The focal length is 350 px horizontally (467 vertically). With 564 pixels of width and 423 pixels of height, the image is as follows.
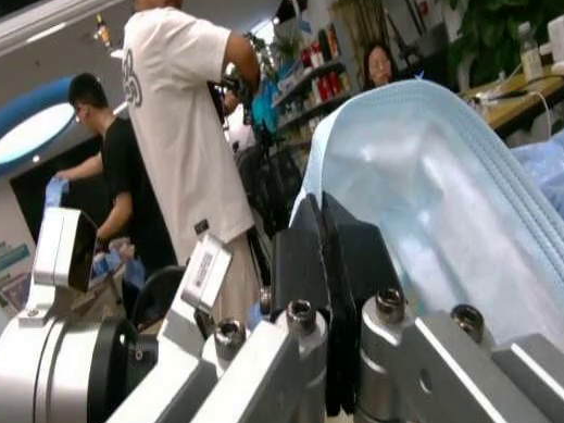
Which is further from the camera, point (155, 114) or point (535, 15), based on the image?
point (535, 15)

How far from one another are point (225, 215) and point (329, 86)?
7.235 feet

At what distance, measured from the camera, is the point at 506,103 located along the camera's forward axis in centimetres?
143.7

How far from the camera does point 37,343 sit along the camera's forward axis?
0.226 metres

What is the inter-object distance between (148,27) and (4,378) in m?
1.127

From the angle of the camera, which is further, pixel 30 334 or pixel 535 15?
pixel 535 15

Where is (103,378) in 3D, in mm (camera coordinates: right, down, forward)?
(-114, 80, 223)

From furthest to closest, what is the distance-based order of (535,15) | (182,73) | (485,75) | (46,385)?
(485,75), (535,15), (182,73), (46,385)

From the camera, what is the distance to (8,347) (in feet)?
0.728

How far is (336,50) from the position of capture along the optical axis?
3.077 meters

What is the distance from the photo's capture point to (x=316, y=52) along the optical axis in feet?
10.416

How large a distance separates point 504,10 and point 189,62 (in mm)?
2237

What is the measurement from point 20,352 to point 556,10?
9.793 ft

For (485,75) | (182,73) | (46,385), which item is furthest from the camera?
(485,75)

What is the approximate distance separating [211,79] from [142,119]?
0.262 metres

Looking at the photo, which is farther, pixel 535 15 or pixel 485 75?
pixel 485 75

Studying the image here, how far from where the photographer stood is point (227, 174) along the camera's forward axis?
4.211 ft

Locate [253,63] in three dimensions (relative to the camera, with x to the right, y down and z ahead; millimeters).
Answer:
(-95, -375, 1196)

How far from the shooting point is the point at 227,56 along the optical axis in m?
1.168

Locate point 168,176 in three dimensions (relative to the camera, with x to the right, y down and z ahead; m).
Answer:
(-0.399, -0.092, 1.246)

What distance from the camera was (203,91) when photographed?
124.7 centimetres

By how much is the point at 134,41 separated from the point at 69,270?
3.587 ft

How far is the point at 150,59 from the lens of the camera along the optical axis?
3.841ft
